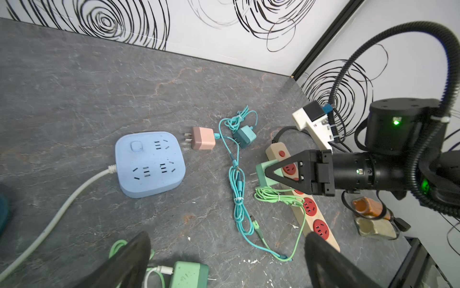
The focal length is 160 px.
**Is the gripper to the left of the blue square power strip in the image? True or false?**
false

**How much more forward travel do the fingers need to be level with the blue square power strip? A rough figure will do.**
16 centimetres

